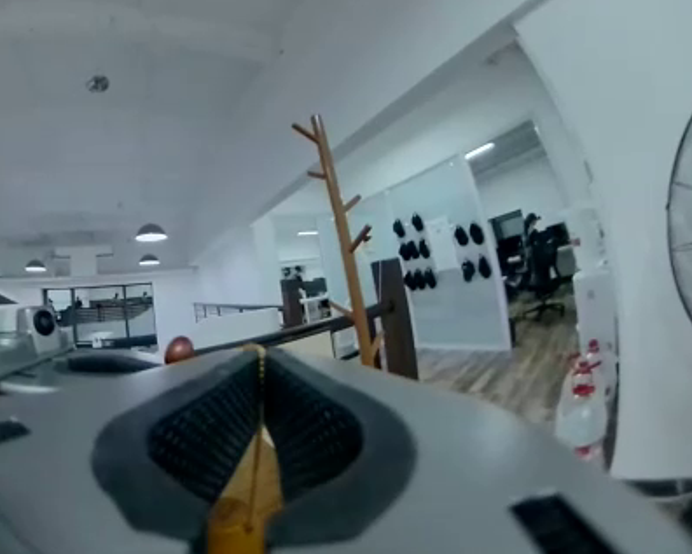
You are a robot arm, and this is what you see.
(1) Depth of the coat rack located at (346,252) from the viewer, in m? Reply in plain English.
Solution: The depth of the coat rack located at (346,252) is 0.700m.
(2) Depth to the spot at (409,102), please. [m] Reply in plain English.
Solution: The distance between the lens and the spot at (409,102) is 1.442m.
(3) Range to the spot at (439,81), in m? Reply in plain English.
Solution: The spot at (439,81) lies at roughly 1.279m from the camera.
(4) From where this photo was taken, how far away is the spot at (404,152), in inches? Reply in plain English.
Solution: The spot at (404,152) has a depth from the camera of 142.1in.
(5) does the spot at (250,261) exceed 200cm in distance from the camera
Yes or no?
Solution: yes
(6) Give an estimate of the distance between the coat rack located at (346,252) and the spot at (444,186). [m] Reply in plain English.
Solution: Going straight from the coat rack located at (346,252) to the spot at (444,186) covers 3.161m.
